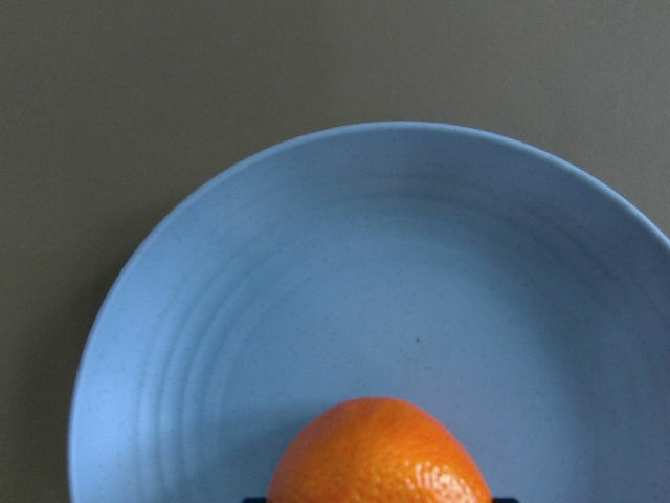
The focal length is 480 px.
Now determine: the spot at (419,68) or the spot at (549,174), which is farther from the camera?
The spot at (419,68)

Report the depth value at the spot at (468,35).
0.189 m

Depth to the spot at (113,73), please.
0.205 m

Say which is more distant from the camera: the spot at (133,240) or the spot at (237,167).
The spot at (133,240)

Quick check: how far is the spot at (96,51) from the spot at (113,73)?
0.013 m

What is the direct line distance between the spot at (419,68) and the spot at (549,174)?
0.067 m

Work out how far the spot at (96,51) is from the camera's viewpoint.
0.206 m

